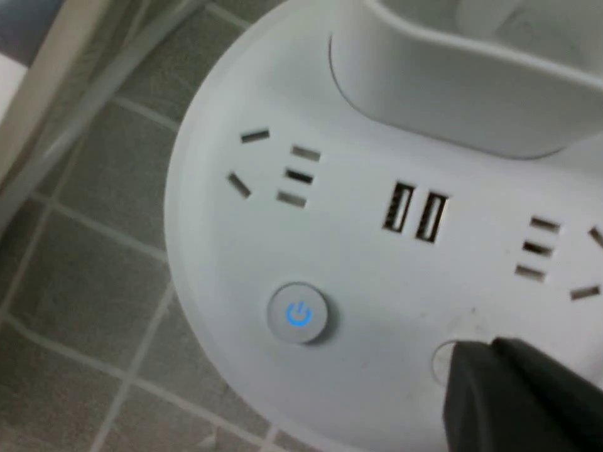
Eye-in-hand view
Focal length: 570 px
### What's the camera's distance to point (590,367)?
14.6 cm

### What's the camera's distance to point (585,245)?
14.6 cm

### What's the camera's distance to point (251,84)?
15.0 cm

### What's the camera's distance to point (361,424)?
14.7 cm

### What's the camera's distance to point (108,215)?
17.9 cm

